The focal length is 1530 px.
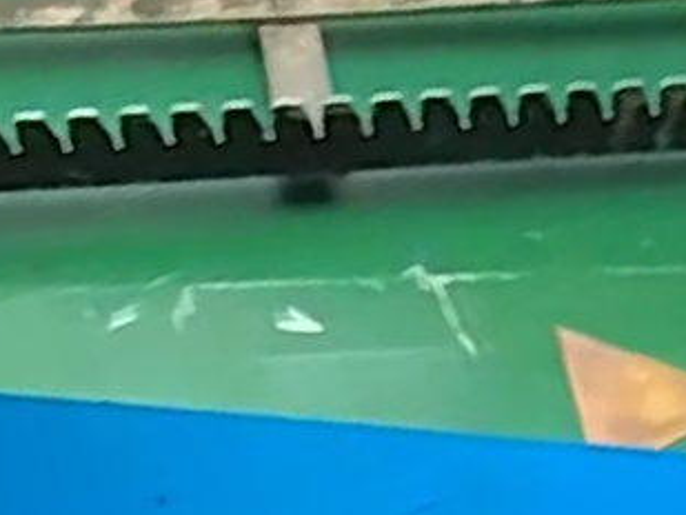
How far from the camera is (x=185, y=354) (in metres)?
0.438

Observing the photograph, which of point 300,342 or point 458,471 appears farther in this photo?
point 300,342

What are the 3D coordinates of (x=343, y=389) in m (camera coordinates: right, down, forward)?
(0.000, 0.037, 0.431)

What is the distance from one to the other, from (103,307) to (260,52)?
117 millimetres

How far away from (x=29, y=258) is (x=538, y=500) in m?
0.226

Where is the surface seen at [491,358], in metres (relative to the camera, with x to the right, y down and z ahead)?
(0.043, 0.029, 0.446)

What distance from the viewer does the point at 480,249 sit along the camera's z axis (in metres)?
0.476

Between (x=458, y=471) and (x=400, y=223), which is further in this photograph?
(x=400, y=223)

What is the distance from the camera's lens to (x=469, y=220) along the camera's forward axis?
0.485 m

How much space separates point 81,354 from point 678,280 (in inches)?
7.18

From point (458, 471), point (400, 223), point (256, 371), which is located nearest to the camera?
point (458, 471)

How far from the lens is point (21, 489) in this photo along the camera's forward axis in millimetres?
268

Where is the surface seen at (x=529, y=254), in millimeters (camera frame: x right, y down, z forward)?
(57, -1, 477)

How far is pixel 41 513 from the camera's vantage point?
0.881 feet

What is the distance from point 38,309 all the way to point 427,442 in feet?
0.635

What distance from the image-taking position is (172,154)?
0.453 meters

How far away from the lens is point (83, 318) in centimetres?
44.4

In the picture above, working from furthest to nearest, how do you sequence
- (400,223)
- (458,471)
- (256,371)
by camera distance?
(400,223), (256,371), (458,471)

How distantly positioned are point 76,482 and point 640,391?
0.213m

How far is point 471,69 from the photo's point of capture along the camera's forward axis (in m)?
0.532

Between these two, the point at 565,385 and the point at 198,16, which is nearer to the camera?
the point at 565,385

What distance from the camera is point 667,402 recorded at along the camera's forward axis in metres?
0.436
